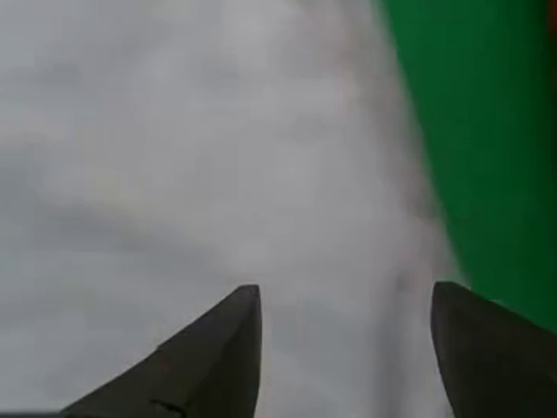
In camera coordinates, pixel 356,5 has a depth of 245 millimetres.
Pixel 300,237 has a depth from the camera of 214 millimetres.
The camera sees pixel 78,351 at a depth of 187 millimetres.
